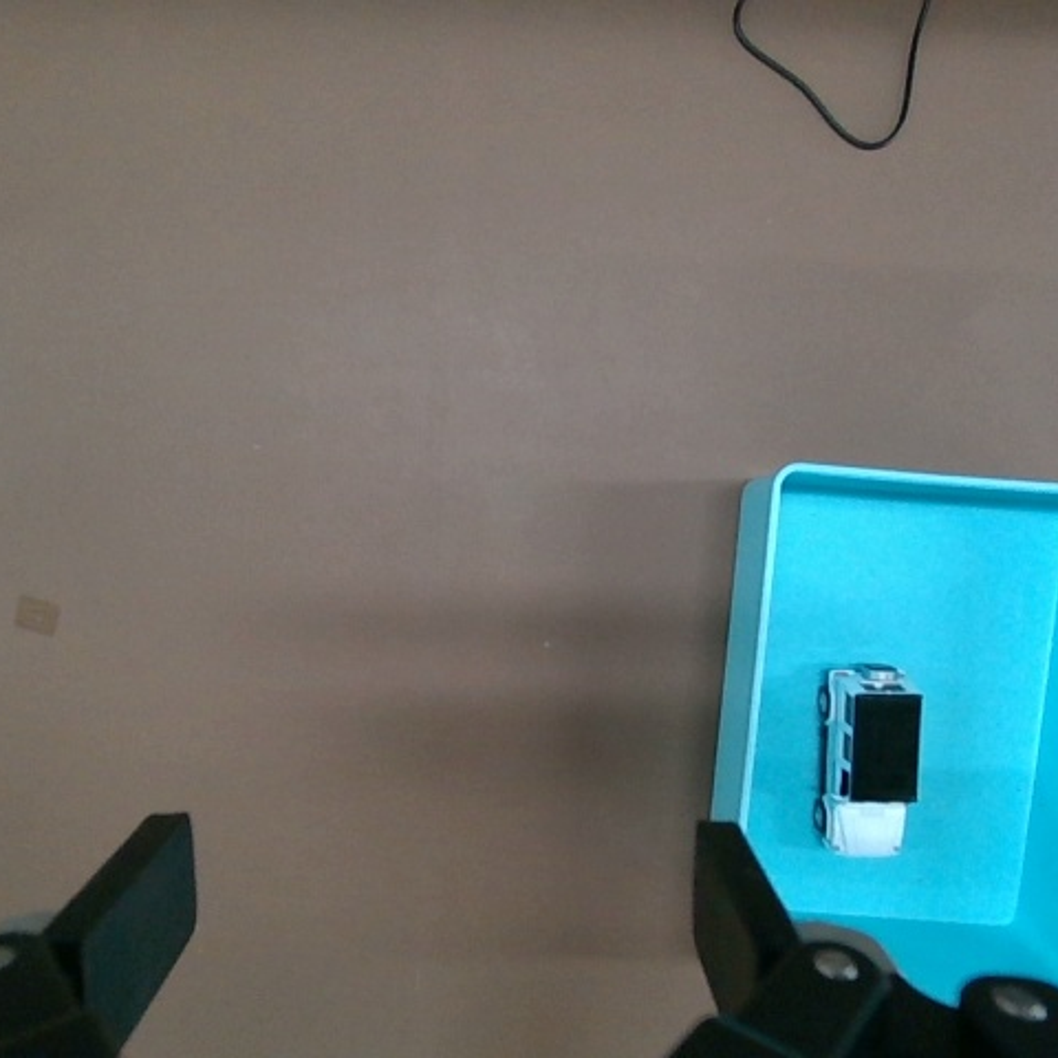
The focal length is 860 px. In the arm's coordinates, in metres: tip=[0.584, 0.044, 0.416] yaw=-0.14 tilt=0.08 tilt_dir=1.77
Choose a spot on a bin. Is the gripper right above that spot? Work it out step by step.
Bin: at (746, 664)
Where the gripper would land: (502, 592)
Gap right in the picture: about 0.149 m
Gap up in the picture: about -0.039 m
Picture right, in the arm's axes = (cos(yaw), sin(yaw)) = (cos(-0.14), sin(-0.14)) = (0.990, -0.140)
Picture up, in the arm's axes = (-sin(yaw), cos(yaw)) = (0.140, 0.990)
Move = gap right * picture right + gap up * picture up = 0.149 * (0.990, -0.140) + (-0.039) * (0.140, 0.990) = (0.142, -0.059) m
Target = tip + move = (0.584, 0.044) + (0.142, -0.059) = (0.726, -0.015) m
Distance to move = sqrt(0.142^2 + (-0.059)^2) = 0.154 m
Lined up (within 0.02 m)? 0.154 >= 0.02, so no
